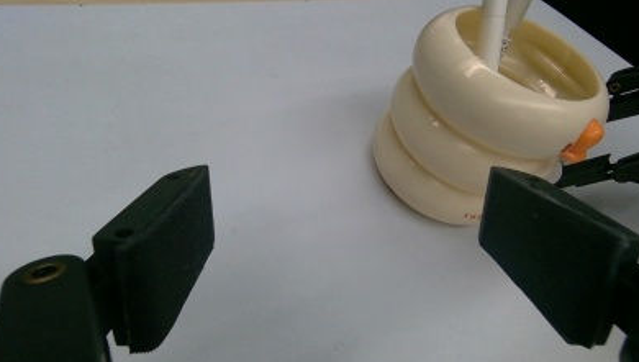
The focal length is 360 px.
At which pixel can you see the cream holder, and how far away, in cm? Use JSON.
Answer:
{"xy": [484, 126], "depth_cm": 16.5}

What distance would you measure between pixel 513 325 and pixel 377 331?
81 millimetres

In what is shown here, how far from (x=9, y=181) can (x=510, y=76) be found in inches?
11.60

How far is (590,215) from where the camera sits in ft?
0.239

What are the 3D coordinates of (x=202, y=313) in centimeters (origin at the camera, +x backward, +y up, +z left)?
(-16.4, -6.1, 5.4)

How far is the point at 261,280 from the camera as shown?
0.588 feet

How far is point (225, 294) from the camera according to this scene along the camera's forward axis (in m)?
0.172

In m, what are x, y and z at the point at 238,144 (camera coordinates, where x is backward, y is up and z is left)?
(-0.230, 0.023, 0.052)

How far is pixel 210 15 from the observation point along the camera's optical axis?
31.1 cm

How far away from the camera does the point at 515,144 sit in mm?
164

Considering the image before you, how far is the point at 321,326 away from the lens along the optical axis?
17.2 cm

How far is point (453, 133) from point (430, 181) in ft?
0.111

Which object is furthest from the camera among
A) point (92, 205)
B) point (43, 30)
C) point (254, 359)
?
point (43, 30)

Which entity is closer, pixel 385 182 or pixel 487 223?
pixel 487 223

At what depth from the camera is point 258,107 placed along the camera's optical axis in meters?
0.255

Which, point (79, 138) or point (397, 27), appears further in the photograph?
point (397, 27)

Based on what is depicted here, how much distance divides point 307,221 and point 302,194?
0.064 ft

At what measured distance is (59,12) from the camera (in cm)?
27.0
